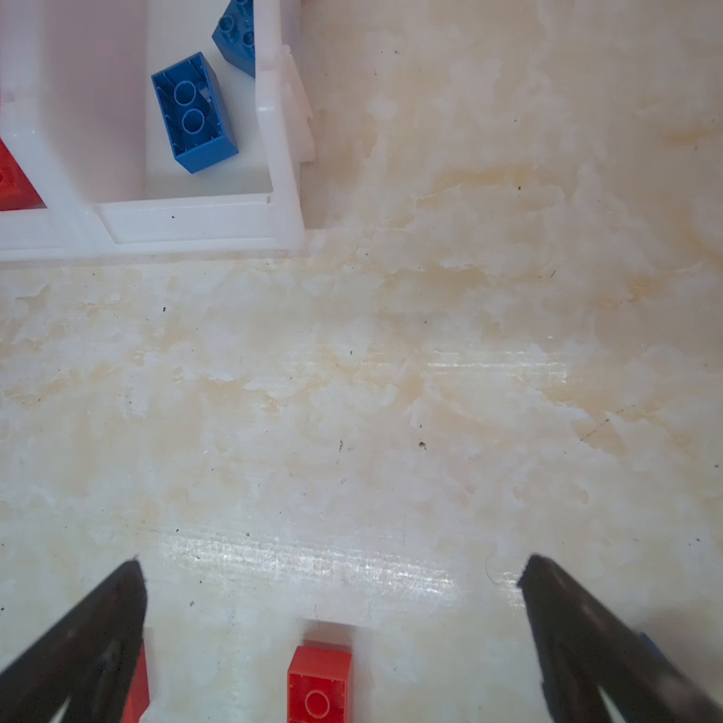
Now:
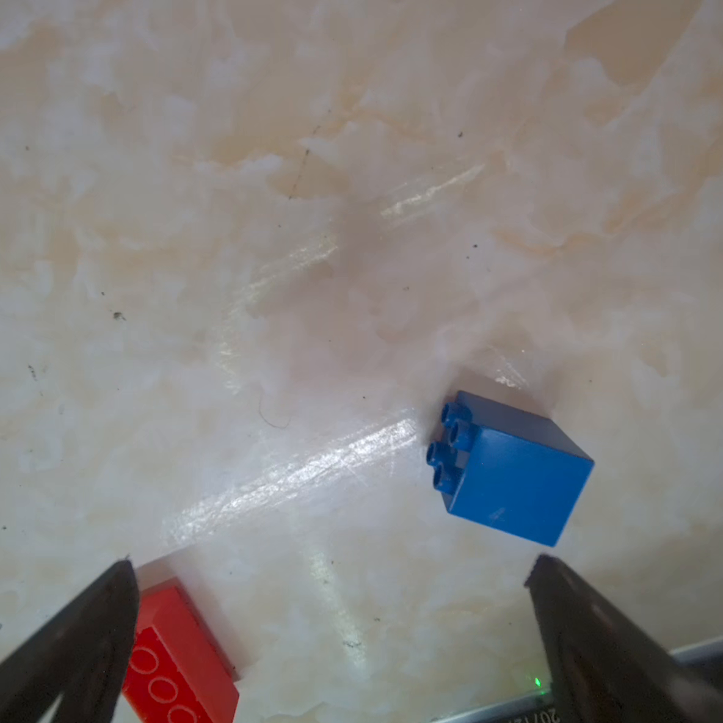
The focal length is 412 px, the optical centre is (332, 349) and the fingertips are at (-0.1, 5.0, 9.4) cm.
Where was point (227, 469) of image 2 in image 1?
[437, 590]
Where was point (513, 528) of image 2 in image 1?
out of view
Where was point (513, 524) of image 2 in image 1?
out of view
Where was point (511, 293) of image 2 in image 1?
[712, 585]
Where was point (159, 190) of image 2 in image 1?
[495, 389]
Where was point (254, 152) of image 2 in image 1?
[571, 402]
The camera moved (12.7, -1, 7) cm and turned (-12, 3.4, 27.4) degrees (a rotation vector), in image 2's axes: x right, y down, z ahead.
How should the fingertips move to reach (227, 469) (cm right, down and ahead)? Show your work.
Match in image 1: (437, 590)
Lens distortion: small
With the camera's turn undone = (437, 590) rotated by (12, -3.4, -27.4) degrees = (475, 425)
Disparity in x = 475 - 227 = 248 px
Pixels from centre = 475 - 332 = 143 px
Depth = (focal length × move right - pixels from centre × move ahead) / disparity = (412 × 12.7 - 143 × 7) / 248 = (5232.4 - 1001) / 248 = 4231.4 / 248 = 17.1 cm
Right of the camera ≈ -4.4 cm
Down from the camera ≈ 4.7 cm
From the fingertips = (right, down, depth) - fingertips = (-4.4, 4.7, 17.1) - (-0.1, 5.0, 9.4) = (-4.3, -0.3, 7.7) cm
Between the fingers? no
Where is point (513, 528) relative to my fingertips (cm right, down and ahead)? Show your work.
Match in image 1: out of view, so can't triangulate
Depth ≈ 14.0 cm
Right of the camera ≈ 6.2 cm
Down from the camera ≈ 5.7 cm
From the fingertips = (right, down, depth) - fingertips = (6.2, 5.7, 14.0) - (-0.1, 5.0, 9.4) = (6.3, 0.7, 4.6) cm
Between the fingers? no
